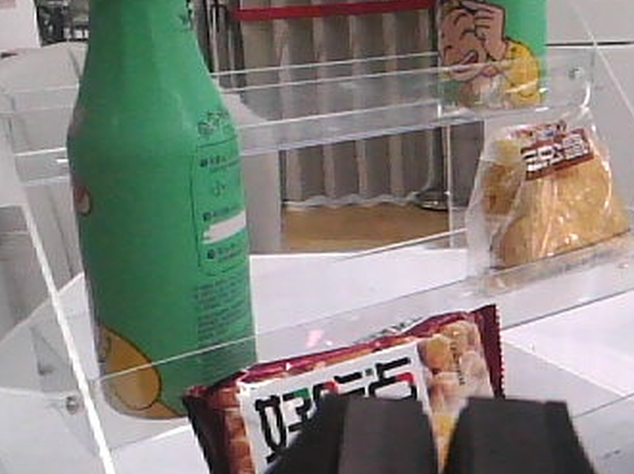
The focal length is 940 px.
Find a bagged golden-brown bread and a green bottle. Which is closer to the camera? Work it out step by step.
Bagged golden-brown bread: at (550, 200), depth: about 50.5 cm
Green bottle: at (166, 160), depth: about 35.5 cm
Depths: 35.5 < 50.5
Closer to the camera: green bottle
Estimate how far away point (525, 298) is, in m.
0.481
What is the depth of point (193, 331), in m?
0.376
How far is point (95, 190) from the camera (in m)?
0.360
